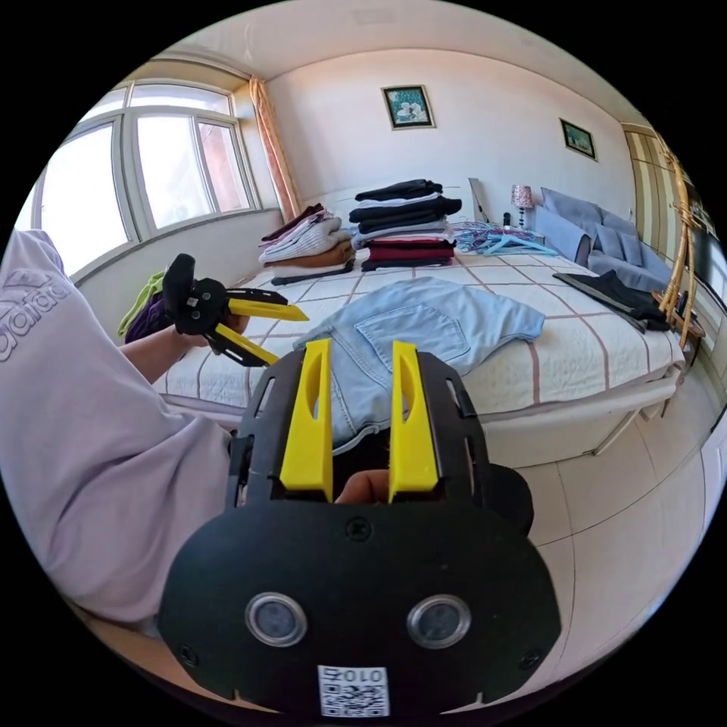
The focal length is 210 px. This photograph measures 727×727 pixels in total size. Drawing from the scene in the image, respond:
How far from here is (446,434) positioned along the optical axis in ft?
0.238

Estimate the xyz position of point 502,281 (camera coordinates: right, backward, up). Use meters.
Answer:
(0.429, -0.542, 0.278)

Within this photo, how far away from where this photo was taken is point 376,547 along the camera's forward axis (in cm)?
4.1

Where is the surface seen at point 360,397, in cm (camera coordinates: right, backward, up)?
(-0.5, -27.0, -3.4)

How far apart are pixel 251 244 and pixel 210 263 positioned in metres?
0.521

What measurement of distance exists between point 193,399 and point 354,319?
53.4cm

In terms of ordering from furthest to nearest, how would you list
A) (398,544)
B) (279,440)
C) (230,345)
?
1. (230,345)
2. (279,440)
3. (398,544)

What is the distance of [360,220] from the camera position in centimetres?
68.0

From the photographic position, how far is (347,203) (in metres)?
2.055

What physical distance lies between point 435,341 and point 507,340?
0.442 feet

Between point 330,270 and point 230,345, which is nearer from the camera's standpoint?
point 230,345

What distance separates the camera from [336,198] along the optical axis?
6.667 ft

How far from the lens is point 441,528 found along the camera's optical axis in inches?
1.73

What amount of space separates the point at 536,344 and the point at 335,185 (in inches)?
108.31

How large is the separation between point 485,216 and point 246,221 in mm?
2549

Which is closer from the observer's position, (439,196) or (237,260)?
(439,196)

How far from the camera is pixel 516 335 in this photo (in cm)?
32.0

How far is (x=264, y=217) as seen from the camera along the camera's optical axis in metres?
1.704

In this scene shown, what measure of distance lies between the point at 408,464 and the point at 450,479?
15mm

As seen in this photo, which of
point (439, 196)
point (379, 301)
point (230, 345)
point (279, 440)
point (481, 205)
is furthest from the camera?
point (481, 205)

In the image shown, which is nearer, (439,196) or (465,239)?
(439,196)

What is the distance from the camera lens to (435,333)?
35.7 cm

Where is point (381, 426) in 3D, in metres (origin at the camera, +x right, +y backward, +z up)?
(0.021, -0.246, -0.066)
